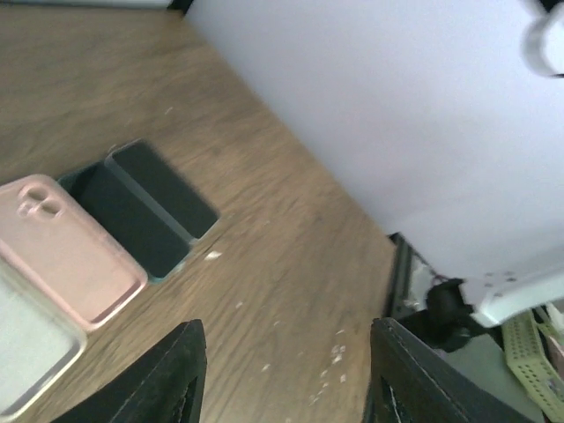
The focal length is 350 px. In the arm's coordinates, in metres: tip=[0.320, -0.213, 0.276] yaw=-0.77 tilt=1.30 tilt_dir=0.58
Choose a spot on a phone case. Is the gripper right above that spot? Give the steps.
Phone case: at (51, 241)
Where the gripper would land: below the image
Gap right in the image ≈ -0.080 m
Gap up in the image ≈ 0.164 m
Image right, in the arm's axes = (cos(yaw), sin(yaw)) = (cos(-0.77), sin(-0.77)) = (0.718, -0.696)
Image up, in the arm's axes = (-sin(yaw), cos(yaw)) = (0.696, 0.718)
Move = gap right × image right + gap up × image up = -0.080 × (0.718, -0.696) + 0.164 × (0.696, 0.718) = (0.057, 0.173) m
Goal = tip + move = (0.320, -0.213) + (0.057, 0.173) = (0.377, -0.040) m
Distance to move = √(0.057² + 0.173²) = 0.182 m
Lined up (within 0.02 m)? 0.182 ≥ 0.02, so no
